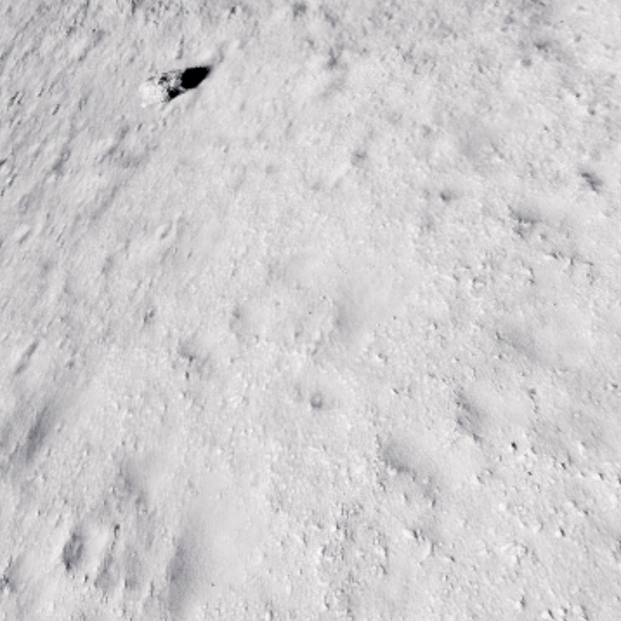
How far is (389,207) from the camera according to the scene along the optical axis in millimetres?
9929

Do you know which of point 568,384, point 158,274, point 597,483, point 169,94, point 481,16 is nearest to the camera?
point 597,483

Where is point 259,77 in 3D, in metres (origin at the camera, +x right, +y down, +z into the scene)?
(-1.41, -6.36, 14.28)

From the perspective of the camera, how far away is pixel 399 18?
13371mm

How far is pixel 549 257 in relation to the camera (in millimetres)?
8072

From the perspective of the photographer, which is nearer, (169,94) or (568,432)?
(568,432)

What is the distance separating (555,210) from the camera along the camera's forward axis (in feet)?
27.8

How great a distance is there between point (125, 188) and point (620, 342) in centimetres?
1122

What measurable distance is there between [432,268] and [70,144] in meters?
12.5

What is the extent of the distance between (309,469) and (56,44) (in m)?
19.9

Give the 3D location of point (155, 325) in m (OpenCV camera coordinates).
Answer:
(-2.99, 0.24, 10.47)

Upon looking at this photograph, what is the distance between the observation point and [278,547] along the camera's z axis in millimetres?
7336

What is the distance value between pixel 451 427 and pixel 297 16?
511 inches

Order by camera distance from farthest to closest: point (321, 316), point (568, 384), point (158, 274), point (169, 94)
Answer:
point (169, 94) > point (158, 274) > point (321, 316) > point (568, 384)

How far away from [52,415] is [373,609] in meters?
6.59

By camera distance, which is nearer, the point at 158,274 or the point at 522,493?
the point at 522,493

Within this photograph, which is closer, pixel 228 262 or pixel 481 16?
pixel 228 262

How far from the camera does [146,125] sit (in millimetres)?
15085

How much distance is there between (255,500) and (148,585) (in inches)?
69.7

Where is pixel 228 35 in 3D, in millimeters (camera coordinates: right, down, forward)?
(-2572, -8558, 16087)

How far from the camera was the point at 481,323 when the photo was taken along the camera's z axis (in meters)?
7.91

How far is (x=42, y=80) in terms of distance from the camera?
61.1ft

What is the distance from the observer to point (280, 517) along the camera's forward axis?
7.53 m
